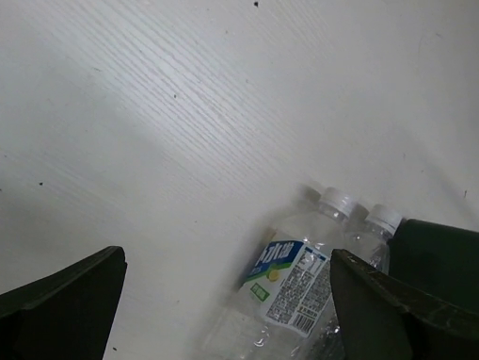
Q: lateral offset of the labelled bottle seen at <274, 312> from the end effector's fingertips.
Roughly 3.5 cm right for the labelled bottle seen at <274, 312>.
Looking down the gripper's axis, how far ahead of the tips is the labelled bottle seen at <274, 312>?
Around 4.9 cm forward.
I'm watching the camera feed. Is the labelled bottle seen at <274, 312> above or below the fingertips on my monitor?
The labelled bottle seen at <274, 312> appears below the fingertips in the picture.
